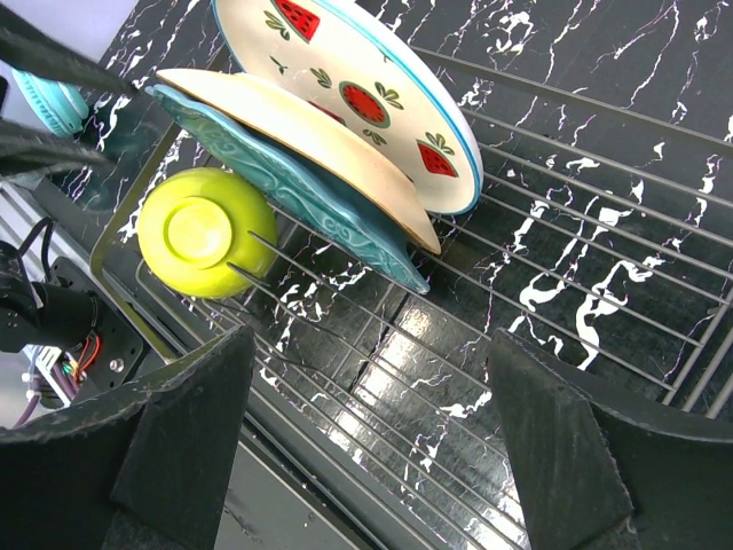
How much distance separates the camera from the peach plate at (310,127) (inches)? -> Around 8.1 in.
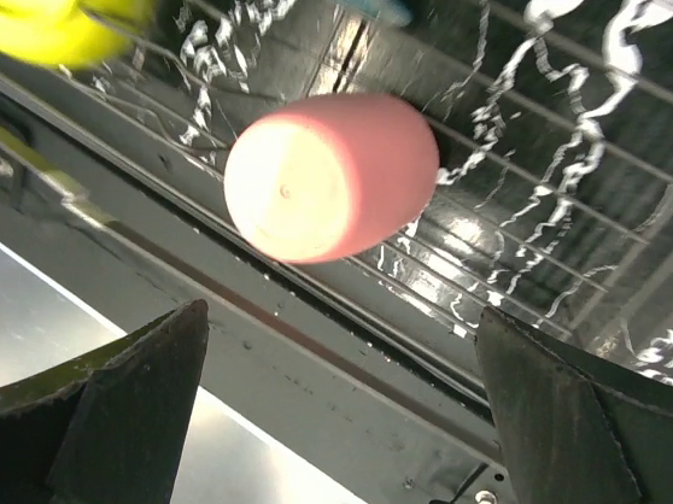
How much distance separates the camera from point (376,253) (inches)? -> Around 11.9 in.
